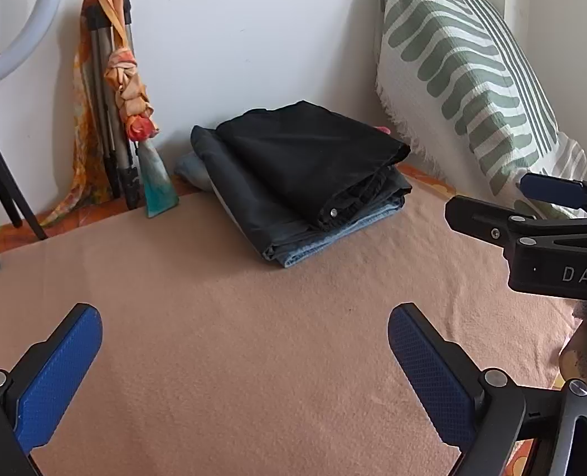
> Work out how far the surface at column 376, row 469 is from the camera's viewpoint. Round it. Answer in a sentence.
The camera is 8 inches from the surface at column 376, row 469.
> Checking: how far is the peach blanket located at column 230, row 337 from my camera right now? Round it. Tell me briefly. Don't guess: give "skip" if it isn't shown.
About 11 inches from the camera.
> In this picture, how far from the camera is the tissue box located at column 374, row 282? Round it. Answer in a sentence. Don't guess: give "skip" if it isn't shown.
skip
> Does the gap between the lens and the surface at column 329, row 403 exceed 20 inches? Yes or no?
no
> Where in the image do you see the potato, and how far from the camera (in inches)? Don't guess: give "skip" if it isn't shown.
skip
